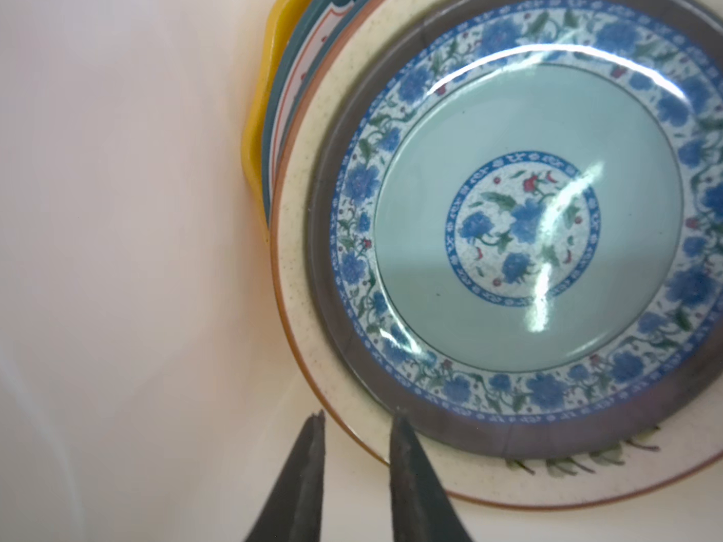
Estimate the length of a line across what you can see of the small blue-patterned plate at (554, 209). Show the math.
True span ~ 15.1 cm
Edge pixels: (401, 38), (703, 387)
Span in pixels = sqrt((703 - 401)**2 + (387 - 38)**2) = 462 px
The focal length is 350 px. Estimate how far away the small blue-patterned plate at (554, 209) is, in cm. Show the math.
Depth = focal length * true span / span in pixels = 350 * 15.1 / 462 = 11.4 cm
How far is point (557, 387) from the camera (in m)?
0.14
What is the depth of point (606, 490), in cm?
12.3
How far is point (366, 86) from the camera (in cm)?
10.6
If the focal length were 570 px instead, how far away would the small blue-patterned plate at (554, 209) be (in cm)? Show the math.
Depth = focal length * true span / span in pixels = 570 * 15.1 / 462 = 18.6 cm
